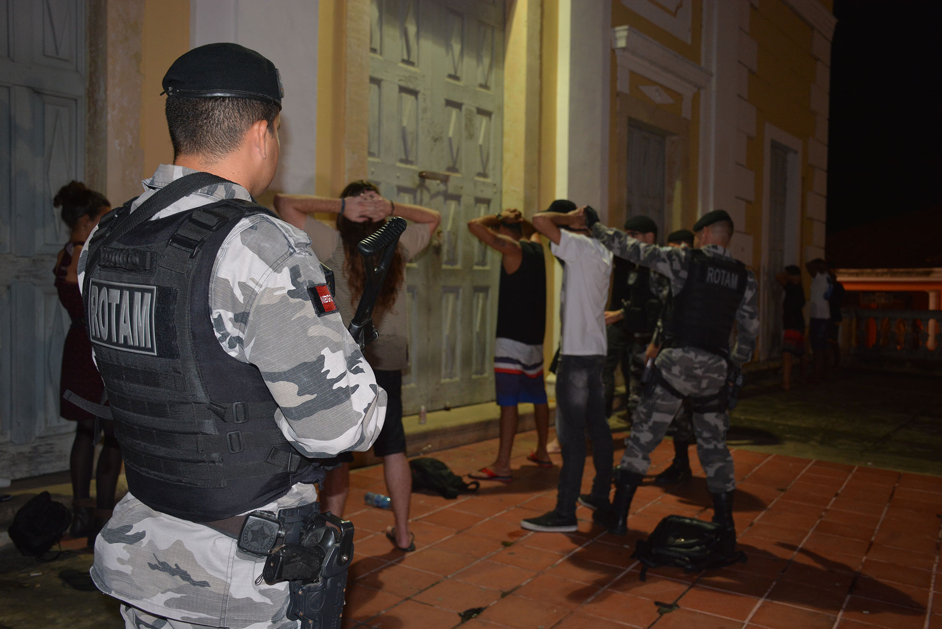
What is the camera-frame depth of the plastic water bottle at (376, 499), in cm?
462.1
